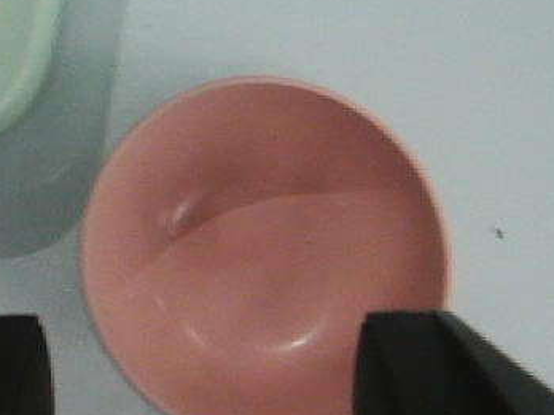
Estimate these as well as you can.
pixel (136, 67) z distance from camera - 36.0 cm
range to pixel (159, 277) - 32.9 cm
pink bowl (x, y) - (261, 259)
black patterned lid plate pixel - Not in this picture
